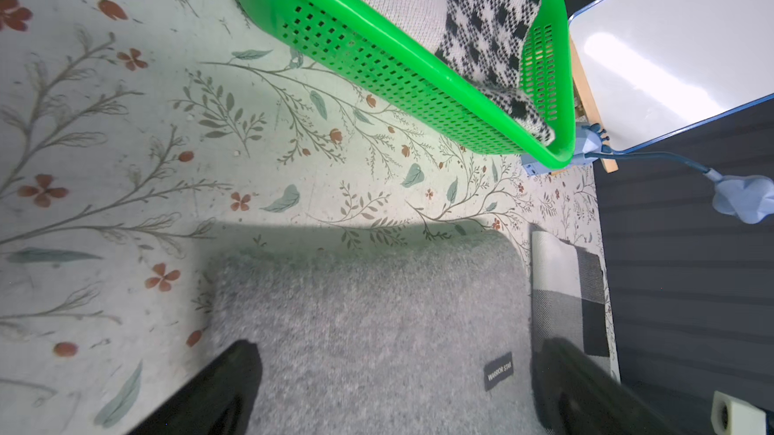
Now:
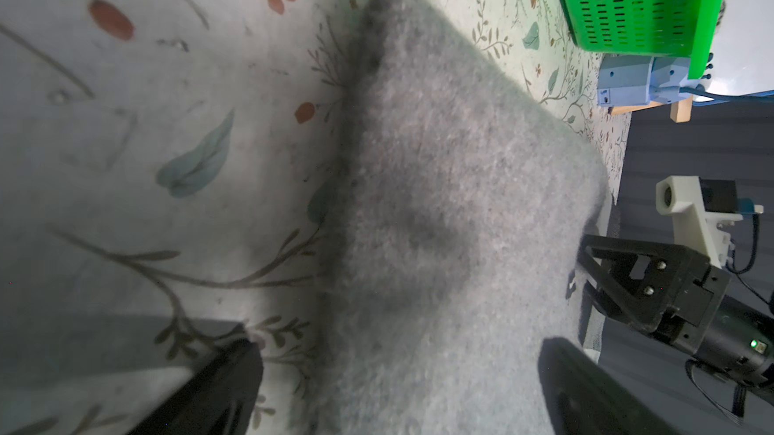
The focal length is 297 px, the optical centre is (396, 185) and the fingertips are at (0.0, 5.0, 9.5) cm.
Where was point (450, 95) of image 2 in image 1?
[270, 314]
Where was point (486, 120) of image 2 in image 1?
[307, 313]
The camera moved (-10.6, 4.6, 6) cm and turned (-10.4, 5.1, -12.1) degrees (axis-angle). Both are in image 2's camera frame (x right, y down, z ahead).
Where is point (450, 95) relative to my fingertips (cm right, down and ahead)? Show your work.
Match in image 1: (270, 314)
Lens distortion: small
With the camera's turn undone = (270, 314) rotated by (10.4, -5.1, 12.1) degrees = (226, 228)
Shift in x = 226 - 450 = -224 px
Pixels from centre = 226 - 396 = -170 px
Depth = (focal length * move right - pixels from centre * move ahead) / shift = (297 * (-10.6) - (-170) * 6) / (-224) = (-3148.2 - (-1020)) / (-224) = -2128.2 / (-224) = 9.5 cm
Right of the camera ≈ 1.7 cm
Down from the camera ≈ -2.7 cm
From the fingertips = (right, down, depth) - fingertips = (1.7, -2.7, 9.5) - (0.0, 5.0, 9.5) = (1.7, -7.7, 0.0) cm
Between the fingers? no
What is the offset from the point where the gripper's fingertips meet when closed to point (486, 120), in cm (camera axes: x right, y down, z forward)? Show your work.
Match in image 1: (307, 313)
Lens distortion: small
With the camera's turn undone = (307, 313) rotated by (10.4, -5.1, 12.1) degrees = (264, 233)
Shift in x = 264 - 486 = -222 px
Pixels from centre = 264 - 396 = -132 px
Depth = (focal length * move right - pixels from centre * move ahead) / shift = (297 * (-10.6) - (-132) * 6) / (-222) = (-3148.2 - (-792)) / (-222) = -2356.2 / (-222) = 10.6 cm
Right of the camera = (x - centre x) * depth / focal length = (486 - 396) * 10.6 / 297 = 3.2 cm
Down from the camera = (y - centre y) * depth / focal length = (120 - 185) * 10.6 / 297 = -2.3 cm
From the fingertips = (right, down, depth) - fingertips = (3.2, -2.3, 10.6) - (0.0, 5.0, 9.5) = (3.2, -7.3, 1.1) cm
Between the fingers? no
